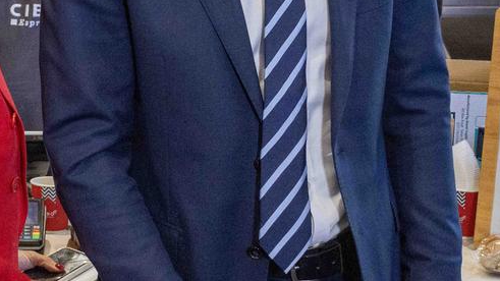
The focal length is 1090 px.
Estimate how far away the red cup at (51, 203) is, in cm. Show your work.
Endpoints: (38, 177), (58, 231)
Real size ≈ 12.1 cm
Apparent size = √((58 − 38)² + (231 − 177)²) = 58 px
Depth = focal length × real size ÷ apparent size = 1090 × 12.1 ÷ 58 = 227.4 cm
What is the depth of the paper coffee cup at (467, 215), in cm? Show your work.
Endpoints: (469, 191), (465, 239)
Real size ≈ 9.9 cm
Apparent size = √((469 − 465)² + (239 − 191)²) = 48 px
Depth = focal length × real size ÷ apparent size = 1090 × 9.9 ÷ 48 = 224.8 cm
